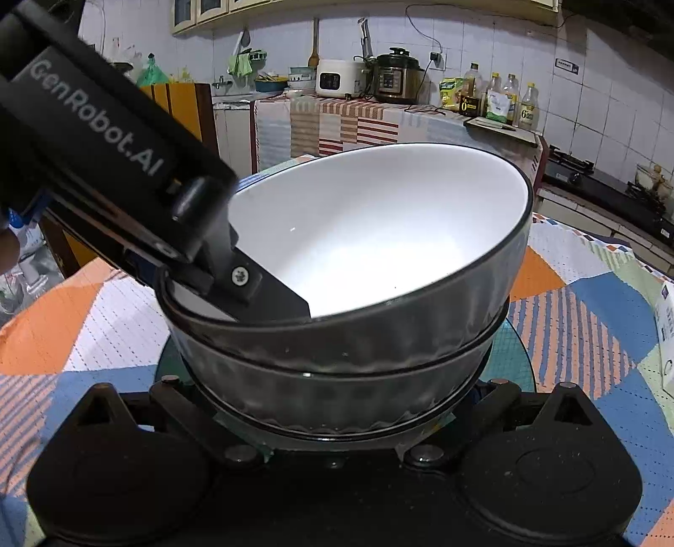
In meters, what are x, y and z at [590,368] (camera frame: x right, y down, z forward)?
(0.213, 0.064, 0.190)

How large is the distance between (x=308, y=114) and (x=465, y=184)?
1.400 meters

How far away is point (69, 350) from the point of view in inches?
8.00

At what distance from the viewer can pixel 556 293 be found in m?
0.262

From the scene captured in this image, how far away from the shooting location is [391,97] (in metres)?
1.230

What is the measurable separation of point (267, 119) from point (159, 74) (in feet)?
3.892

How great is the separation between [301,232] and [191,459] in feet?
0.370

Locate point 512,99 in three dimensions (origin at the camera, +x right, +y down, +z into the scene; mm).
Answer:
(808, -873, 1051)

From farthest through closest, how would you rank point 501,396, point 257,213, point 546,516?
point 257,213
point 501,396
point 546,516

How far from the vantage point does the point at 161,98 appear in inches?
17.92

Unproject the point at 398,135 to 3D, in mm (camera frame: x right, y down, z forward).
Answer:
(260, -623, 1120)

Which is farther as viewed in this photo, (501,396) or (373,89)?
(373,89)

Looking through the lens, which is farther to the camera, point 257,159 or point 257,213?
point 257,159

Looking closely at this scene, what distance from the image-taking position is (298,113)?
129.2 centimetres

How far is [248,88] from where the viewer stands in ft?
5.894

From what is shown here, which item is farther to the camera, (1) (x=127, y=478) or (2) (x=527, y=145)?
(2) (x=527, y=145)

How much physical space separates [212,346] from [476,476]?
5.8 centimetres

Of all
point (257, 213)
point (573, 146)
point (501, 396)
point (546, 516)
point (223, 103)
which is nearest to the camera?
point (546, 516)

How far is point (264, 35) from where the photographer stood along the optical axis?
1.496 meters

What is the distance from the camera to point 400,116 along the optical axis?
106.9 cm

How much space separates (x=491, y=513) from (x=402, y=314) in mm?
39

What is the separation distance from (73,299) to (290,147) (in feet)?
4.510

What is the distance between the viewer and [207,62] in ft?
5.855
